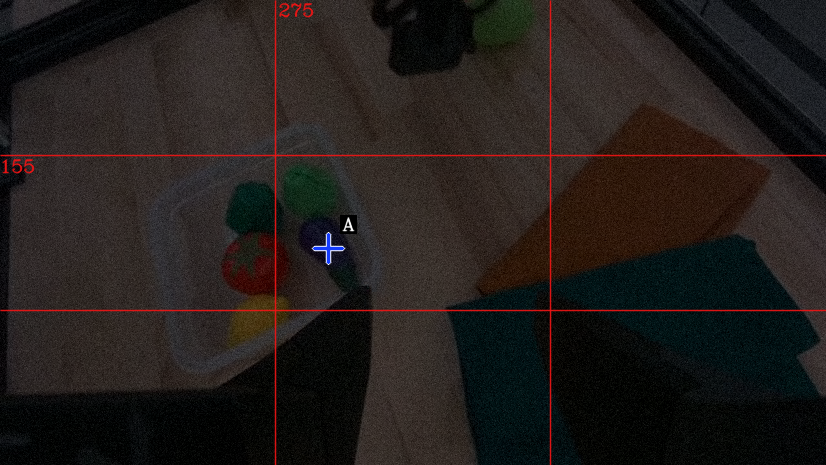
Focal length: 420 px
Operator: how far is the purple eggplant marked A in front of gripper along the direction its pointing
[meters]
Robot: 0.230
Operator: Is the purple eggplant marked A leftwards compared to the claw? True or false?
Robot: true
